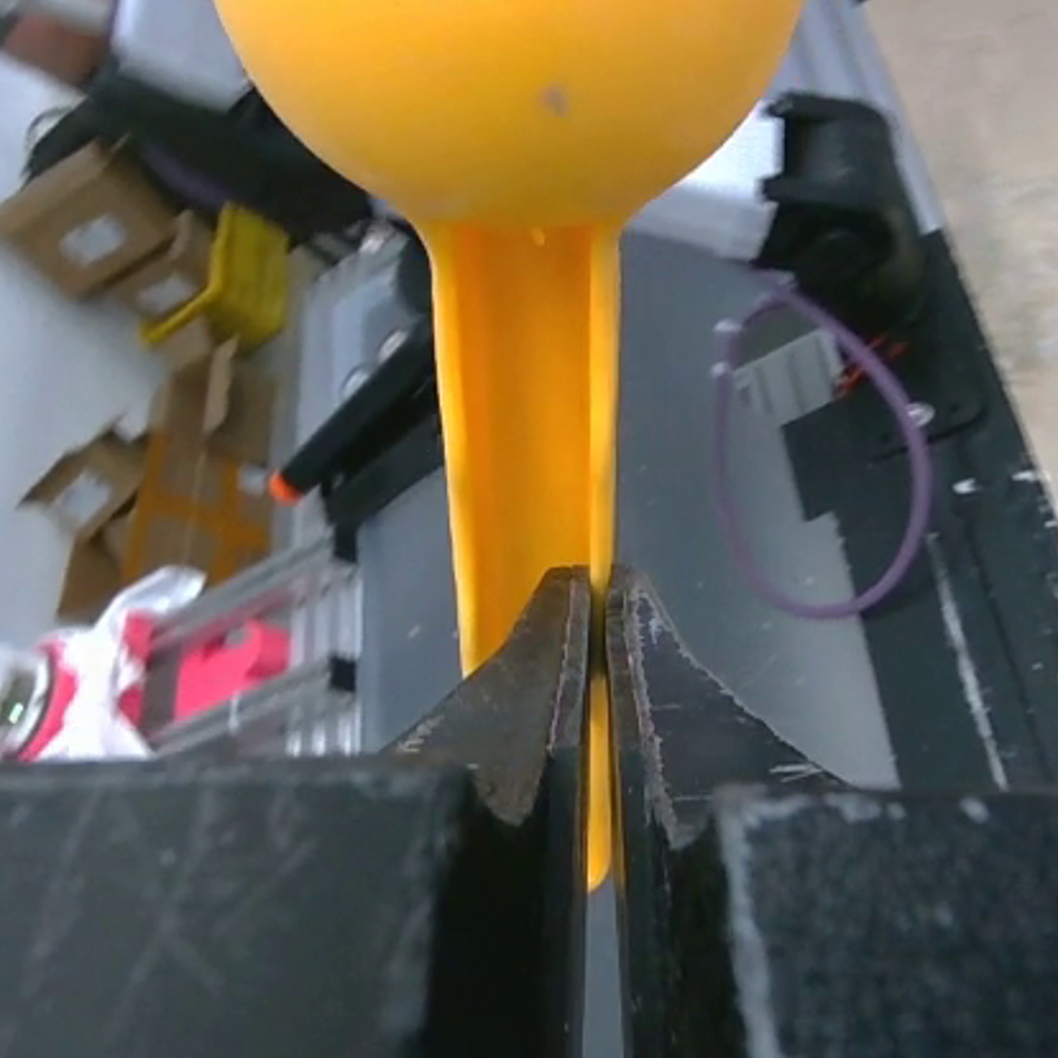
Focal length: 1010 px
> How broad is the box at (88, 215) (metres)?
0.34 m
